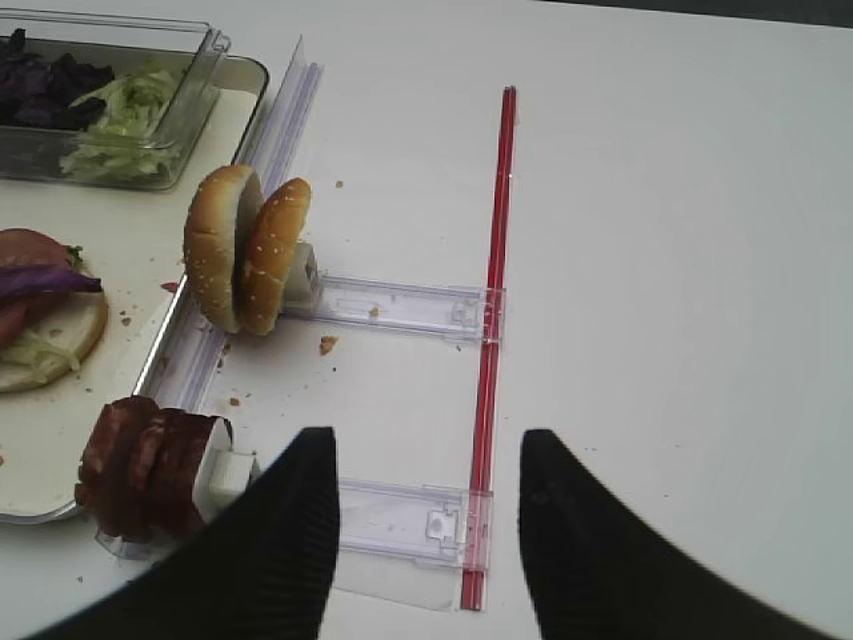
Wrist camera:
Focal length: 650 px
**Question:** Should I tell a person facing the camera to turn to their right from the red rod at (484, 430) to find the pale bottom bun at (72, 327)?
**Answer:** yes

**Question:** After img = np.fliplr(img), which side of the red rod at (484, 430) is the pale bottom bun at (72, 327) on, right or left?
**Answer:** right

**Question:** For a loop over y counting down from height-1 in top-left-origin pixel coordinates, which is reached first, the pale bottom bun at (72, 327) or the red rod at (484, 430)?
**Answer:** the red rod

